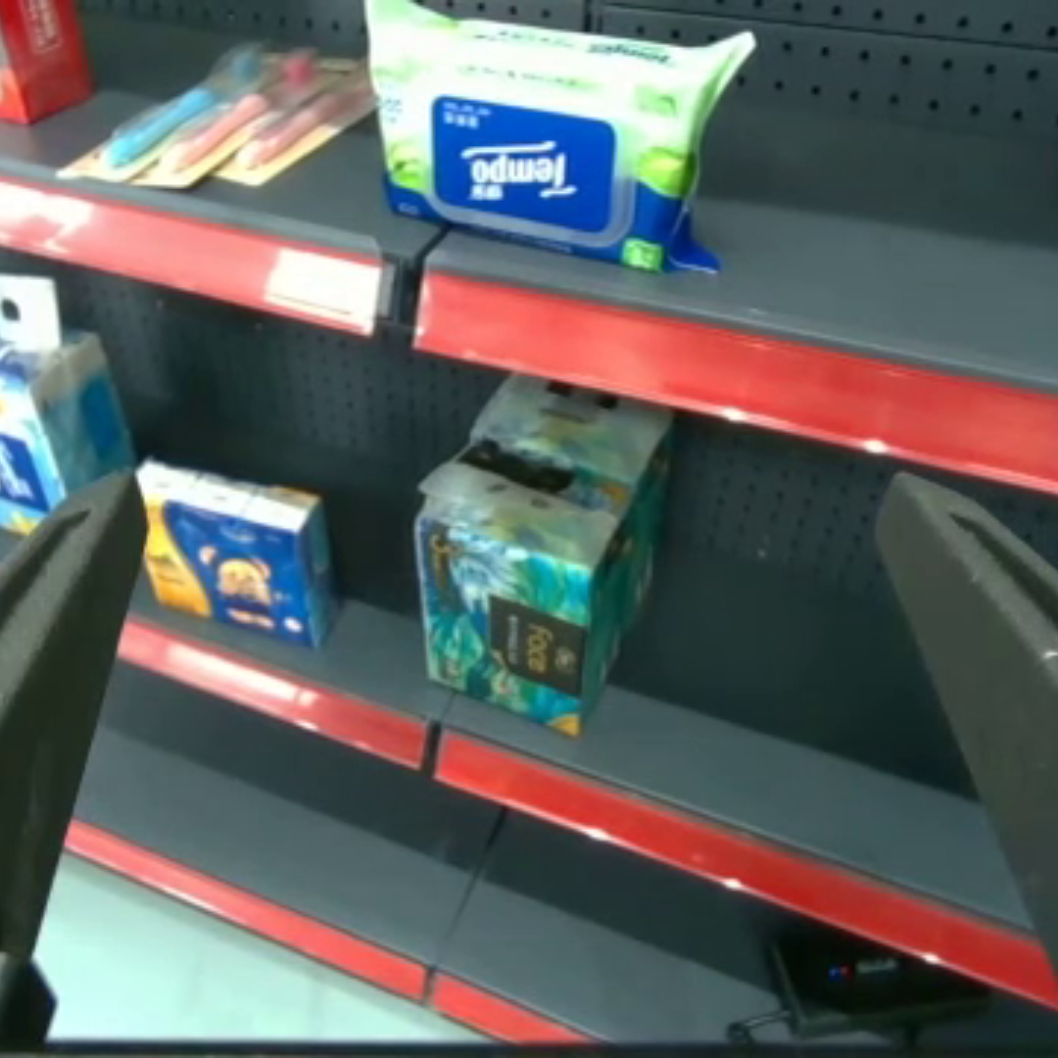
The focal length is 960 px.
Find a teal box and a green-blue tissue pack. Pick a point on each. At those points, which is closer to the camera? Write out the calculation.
Teal box: pixel (24, 407), depth ≈ 73.6 cm
Green-blue tissue pack: pixel (542, 119), depth ≈ 43.5 cm
Compare the depths: 43.5 < 73.6
Answer: green-blue tissue pack
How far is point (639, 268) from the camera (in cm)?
46.7
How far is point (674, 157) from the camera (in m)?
0.424
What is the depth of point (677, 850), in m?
0.672
